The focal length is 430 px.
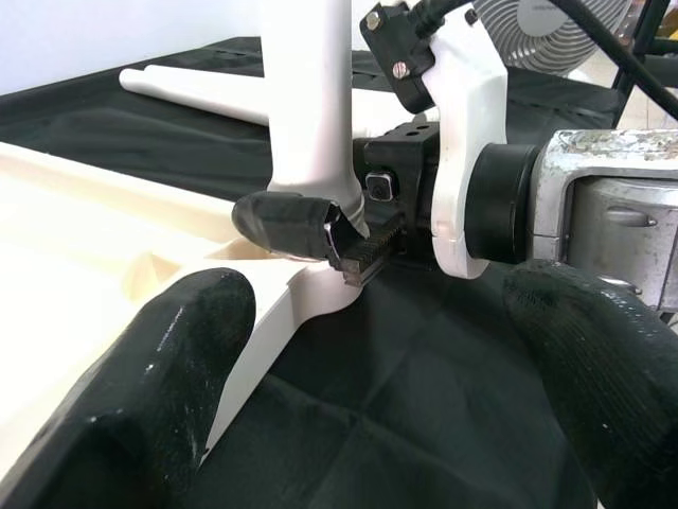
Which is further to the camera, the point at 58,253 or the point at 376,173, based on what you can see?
the point at 58,253

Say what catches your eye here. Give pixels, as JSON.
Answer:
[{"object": "fan", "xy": [531, 31]}]

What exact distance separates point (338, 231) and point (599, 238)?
0.272 feet

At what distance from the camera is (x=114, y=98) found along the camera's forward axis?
0.491 m

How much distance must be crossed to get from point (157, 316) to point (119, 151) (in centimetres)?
37.5

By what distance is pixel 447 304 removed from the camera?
8.88 inches

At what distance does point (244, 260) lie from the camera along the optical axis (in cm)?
20.2

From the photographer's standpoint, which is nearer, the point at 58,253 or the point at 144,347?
the point at 144,347

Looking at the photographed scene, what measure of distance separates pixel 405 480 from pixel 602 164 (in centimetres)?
12.6

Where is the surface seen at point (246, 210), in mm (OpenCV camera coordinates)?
(-41, -18, 186)

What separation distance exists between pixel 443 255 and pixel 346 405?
0.078m

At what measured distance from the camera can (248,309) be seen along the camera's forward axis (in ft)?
0.307

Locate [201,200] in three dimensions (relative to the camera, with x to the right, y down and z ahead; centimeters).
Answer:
(-7.9, -2.9, 24.1)

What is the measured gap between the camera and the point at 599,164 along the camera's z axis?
115 mm

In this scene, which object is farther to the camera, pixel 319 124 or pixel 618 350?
pixel 319 124

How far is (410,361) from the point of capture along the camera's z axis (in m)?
0.199

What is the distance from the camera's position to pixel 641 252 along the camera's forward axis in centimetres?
11.4

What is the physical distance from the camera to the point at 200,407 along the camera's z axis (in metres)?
0.070
